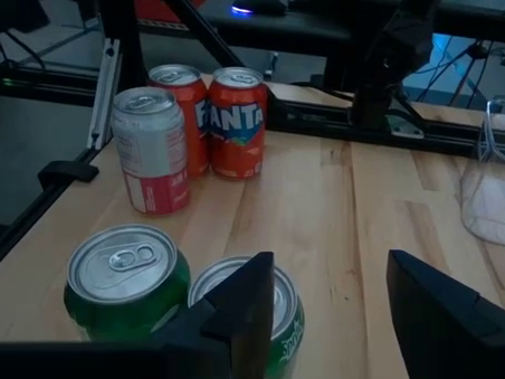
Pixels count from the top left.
Determine the left-right offset of the green can at (288, 312) from the fingertips. Give it in meters. Round it. Number only. Positive means left. Answer: +0.01
Determine the left-right offset of the red soda can at (177, 77) from the fingertips. Give it in meters. Round it. Number only. Count left as positive. Answer: +0.13
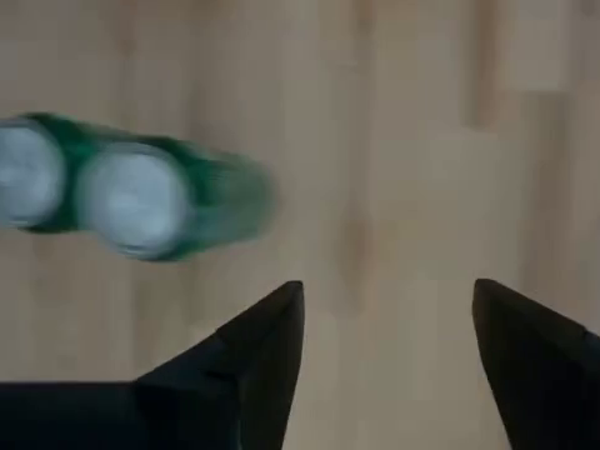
Determine the left-right offset of the green soda can at (175, 199) from the fingertips. Give it in meters. Round it. Number only. Count left as positive. Answer: +0.09
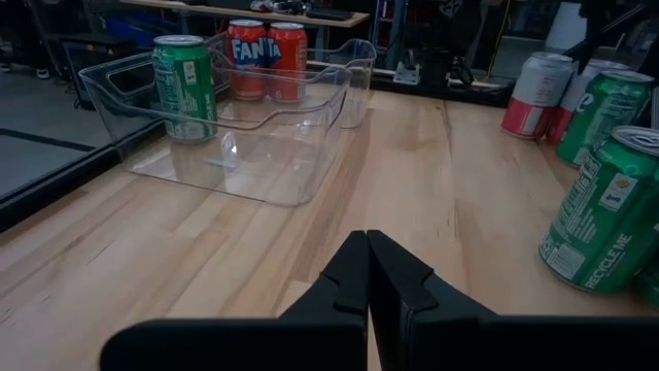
Determine the left-right offset of the green can at (600, 240) from the fingertips. Give it in meters. Round it. Number only. Use signs: + is left. Answer: -0.19
